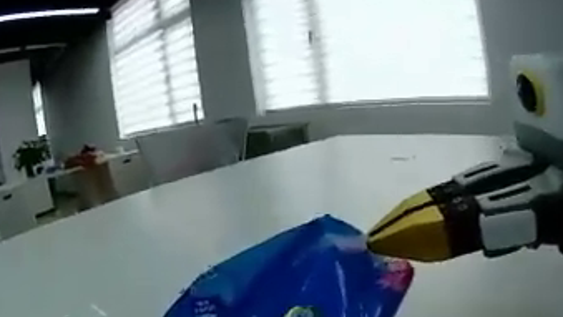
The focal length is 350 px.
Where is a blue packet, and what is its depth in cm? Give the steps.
Pixel: (308, 299)
Edge pixels: (195, 281), (397, 308)
Size in pixels = sqrt((397 - 195)^2 + (308 - 281)^2) = 204 px
Physical size ≈ 10.9 cm
Depth = focal length * physical size / size in pixels = 350 * 10.9 / 204 = 18.7 cm
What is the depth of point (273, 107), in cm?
269.6
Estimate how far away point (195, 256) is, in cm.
45.4
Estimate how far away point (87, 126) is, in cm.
469.9
